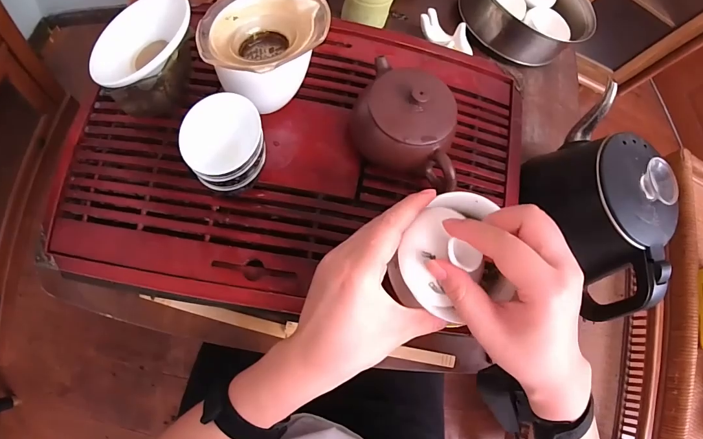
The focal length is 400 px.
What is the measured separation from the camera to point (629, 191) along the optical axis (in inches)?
10.13

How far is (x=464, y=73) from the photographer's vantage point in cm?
36.2

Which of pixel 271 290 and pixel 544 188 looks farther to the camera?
pixel 544 188

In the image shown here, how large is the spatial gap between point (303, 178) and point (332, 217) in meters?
0.04

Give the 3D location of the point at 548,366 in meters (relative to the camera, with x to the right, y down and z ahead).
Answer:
(0.121, 0.091, 0.214)

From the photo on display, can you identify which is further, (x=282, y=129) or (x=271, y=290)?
(x=282, y=129)

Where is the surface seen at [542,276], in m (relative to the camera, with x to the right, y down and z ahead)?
(0.104, 0.030, 0.198)

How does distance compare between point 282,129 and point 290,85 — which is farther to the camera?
point 282,129

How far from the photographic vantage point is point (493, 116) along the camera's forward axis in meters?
0.36

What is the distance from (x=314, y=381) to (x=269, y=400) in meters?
0.04

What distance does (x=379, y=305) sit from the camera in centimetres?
24.8

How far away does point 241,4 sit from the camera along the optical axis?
25.1 centimetres

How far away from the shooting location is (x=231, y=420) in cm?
25.1

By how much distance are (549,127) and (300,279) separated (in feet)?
1.13

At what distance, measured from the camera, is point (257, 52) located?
273 mm

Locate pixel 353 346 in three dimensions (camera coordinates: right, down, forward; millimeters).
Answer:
(0, 81, 248)

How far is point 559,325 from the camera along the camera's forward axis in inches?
8.05

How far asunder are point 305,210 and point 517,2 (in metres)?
0.34

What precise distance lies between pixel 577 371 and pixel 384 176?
21.4 cm

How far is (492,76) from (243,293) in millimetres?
309

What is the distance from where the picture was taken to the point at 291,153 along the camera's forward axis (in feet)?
1.07
